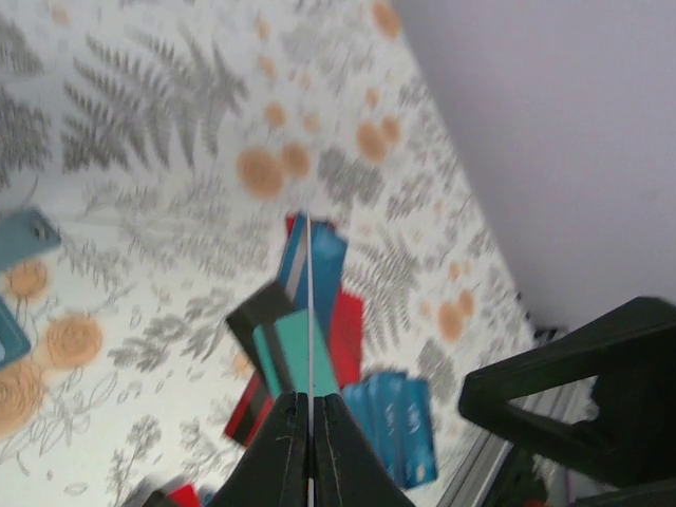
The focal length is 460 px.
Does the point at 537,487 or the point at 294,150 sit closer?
the point at 294,150

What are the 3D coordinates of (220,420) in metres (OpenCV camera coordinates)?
(-0.073, 0.103, 0.277)

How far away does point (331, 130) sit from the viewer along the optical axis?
0.411 m

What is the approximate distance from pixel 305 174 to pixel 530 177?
346 millimetres

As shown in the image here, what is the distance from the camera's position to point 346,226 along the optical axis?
1.305ft

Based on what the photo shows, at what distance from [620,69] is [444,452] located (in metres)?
0.430

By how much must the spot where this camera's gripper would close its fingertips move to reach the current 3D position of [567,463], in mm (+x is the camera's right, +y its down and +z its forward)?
(78, 32, 54)

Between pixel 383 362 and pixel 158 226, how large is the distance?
218 millimetres

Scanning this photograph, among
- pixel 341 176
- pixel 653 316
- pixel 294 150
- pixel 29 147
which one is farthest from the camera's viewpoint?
pixel 341 176

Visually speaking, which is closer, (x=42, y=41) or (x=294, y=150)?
(x=42, y=41)

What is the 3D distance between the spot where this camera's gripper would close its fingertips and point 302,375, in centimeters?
23.5

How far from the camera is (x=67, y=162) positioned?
0.806ft

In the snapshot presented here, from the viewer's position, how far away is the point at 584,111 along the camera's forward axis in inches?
20.89

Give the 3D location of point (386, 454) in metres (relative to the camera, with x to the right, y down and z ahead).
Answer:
(0.037, 0.158, 0.363)

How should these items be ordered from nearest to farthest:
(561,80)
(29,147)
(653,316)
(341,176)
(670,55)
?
1. (653,316)
2. (29,147)
3. (341,176)
4. (670,55)
5. (561,80)

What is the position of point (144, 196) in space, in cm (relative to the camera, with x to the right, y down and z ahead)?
(-12.0, -3.5, 27.4)

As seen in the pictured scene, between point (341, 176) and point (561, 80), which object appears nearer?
point (341, 176)

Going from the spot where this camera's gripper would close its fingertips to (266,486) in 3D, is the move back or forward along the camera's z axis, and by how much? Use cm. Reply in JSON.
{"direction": "back", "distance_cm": 3.7}

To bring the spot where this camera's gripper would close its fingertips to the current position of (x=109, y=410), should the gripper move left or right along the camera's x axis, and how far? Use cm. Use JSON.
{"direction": "left", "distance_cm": 11.6}

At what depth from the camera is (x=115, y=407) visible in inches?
9.32

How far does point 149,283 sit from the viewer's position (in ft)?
0.869

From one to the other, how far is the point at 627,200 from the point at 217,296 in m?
0.486

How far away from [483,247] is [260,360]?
34.6 cm

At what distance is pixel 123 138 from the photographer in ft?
0.893

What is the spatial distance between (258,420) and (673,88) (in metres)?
0.509

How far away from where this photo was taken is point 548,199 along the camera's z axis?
23.26 inches

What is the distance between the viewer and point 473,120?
603 millimetres
